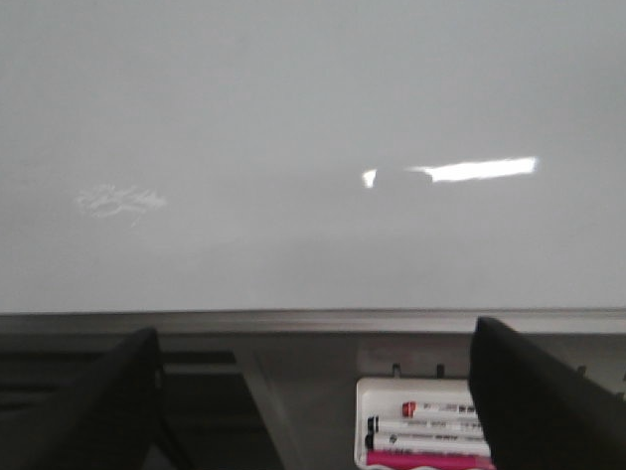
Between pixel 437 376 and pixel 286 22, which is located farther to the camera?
pixel 437 376

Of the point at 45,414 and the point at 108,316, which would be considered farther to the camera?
the point at 108,316

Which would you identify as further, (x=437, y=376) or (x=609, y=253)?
(x=437, y=376)

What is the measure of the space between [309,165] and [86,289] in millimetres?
207

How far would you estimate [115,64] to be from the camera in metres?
0.36

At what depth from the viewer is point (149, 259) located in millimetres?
380

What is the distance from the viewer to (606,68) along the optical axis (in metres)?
0.30

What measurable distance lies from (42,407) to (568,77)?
0.33m

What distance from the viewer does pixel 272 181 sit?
35.3 cm

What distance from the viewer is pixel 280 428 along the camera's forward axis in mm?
546

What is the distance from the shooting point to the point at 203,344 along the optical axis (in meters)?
0.41

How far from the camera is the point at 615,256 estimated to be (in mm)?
319

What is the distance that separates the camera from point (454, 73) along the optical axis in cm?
32.0

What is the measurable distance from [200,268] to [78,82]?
167 mm

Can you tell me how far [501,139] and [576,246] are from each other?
0.283 feet

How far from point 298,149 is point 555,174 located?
17.3cm

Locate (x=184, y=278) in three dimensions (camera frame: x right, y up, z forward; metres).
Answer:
(-0.099, -0.034, 0.377)

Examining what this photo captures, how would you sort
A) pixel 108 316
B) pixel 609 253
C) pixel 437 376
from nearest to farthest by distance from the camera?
1. pixel 609 253
2. pixel 108 316
3. pixel 437 376

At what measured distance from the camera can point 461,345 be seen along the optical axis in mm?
362

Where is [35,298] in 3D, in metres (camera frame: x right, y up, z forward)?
(-0.226, -0.052, 0.404)

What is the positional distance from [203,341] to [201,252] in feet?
0.25

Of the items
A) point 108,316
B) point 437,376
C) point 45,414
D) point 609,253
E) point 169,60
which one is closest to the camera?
point 45,414

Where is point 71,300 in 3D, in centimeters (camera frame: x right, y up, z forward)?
(-19.5, -5.3, 39.8)
